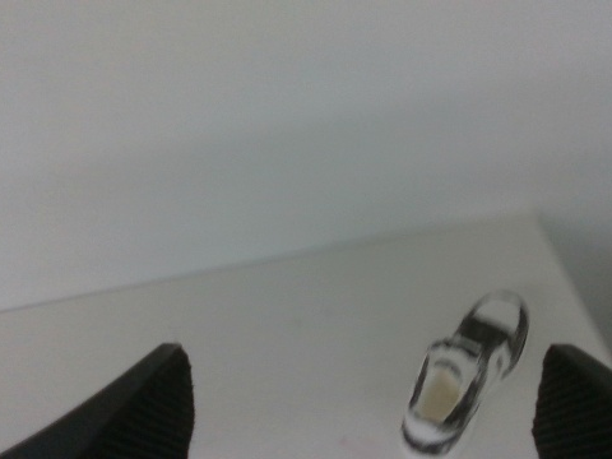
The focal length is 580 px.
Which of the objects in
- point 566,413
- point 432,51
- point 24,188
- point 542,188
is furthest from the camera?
point 542,188

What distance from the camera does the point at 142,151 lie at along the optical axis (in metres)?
0.528

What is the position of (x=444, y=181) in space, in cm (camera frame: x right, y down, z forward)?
(14.2, -4.9, 58.6)

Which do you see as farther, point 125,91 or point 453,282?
point 453,282

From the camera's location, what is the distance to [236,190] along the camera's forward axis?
0.569 meters

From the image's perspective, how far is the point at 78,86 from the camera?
18.98 inches

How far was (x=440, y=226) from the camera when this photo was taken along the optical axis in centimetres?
61.3

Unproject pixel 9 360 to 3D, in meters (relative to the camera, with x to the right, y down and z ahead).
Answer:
(-0.298, 0.132, 0.600)

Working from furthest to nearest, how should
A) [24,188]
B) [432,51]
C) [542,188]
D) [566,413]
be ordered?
1. [542,188]
2. [24,188]
3. [432,51]
4. [566,413]

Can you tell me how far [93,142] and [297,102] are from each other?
182 millimetres

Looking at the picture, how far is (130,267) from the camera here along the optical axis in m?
0.624

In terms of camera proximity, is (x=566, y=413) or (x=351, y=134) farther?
(x=351, y=134)

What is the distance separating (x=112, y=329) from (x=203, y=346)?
0.104 meters

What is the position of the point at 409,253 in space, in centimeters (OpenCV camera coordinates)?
(10.7, 2.4, 58.9)

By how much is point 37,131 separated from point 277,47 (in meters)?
0.217

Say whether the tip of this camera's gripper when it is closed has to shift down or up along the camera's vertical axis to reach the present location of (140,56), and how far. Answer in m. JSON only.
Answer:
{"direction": "up", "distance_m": 0.170}

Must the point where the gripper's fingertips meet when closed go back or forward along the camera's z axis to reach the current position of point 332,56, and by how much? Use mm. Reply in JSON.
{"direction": "forward", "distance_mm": 367}

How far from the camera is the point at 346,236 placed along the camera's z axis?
62.6 cm

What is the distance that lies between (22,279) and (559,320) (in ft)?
1.749

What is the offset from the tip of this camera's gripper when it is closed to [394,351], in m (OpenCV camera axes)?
(0.068, 0.079, 0.400)

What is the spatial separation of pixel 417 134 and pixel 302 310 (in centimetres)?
20.4

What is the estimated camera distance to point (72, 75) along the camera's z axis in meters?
0.476

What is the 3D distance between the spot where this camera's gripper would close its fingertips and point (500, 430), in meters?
0.381

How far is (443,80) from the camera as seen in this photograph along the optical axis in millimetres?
508

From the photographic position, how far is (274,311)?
1.891ft

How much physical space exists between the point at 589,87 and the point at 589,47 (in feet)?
0.134

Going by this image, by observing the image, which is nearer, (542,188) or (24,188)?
(24,188)
